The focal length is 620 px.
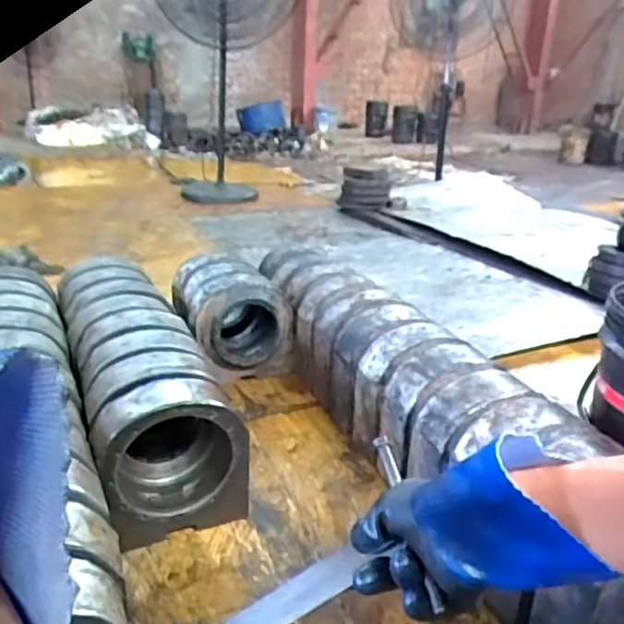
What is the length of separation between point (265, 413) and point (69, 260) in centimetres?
167.3

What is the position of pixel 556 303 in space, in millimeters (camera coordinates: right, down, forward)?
(808, -29, 2061)

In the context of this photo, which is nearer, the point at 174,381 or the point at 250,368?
the point at 174,381

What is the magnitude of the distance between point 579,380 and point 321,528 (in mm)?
931

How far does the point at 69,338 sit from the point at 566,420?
92.8 centimetres

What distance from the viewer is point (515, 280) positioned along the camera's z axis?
7.748 ft

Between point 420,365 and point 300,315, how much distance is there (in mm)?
477

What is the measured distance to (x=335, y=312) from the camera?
1.352 metres

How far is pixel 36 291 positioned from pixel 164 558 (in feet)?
2.371

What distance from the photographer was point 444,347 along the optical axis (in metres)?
1.108

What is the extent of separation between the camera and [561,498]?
0.384 m

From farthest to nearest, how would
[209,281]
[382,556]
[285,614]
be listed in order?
[209,281]
[285,614]
[382,556]

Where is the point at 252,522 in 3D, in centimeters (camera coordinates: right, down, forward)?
(-9.8, 34.6, 102.5)

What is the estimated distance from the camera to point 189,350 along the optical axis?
1116 millimetres

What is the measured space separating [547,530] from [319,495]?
759 millimetres

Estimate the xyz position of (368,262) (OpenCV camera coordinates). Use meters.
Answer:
(0.254, -0.221, 2.791)

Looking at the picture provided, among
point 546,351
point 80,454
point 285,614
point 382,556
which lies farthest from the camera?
point 546,351

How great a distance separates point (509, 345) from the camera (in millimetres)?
1755

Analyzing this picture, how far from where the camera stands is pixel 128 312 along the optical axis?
1.237 meters

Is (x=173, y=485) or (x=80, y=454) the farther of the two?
(x=173, y=485)

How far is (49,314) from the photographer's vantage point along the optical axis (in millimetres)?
1287

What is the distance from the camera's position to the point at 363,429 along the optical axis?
48.07 inches

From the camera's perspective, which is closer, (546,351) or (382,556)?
(382,556)
